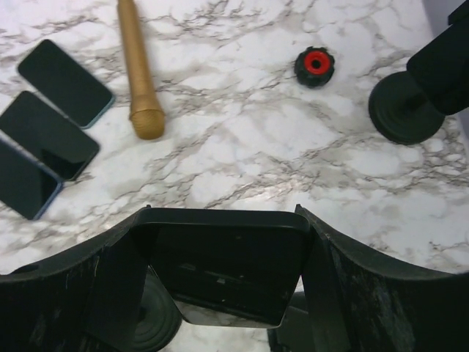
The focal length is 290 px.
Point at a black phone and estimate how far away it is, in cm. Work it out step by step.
Location: (51, 137)
Edge pixels: (9, 105), (86, 165)
Apparent size = √((86 − 9)² + (165 − 105)²) = 98 px
Actual size ≈ 14.8 cm
Depth = focal length × actual size ÷ apparent size = 290 × 14.8 ÷ 98 = 43.8 cm
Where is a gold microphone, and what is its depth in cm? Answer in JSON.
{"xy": [147, 115], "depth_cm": 38.3}
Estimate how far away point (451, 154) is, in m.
0.428
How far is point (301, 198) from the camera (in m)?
0.416
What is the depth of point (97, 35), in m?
0.448
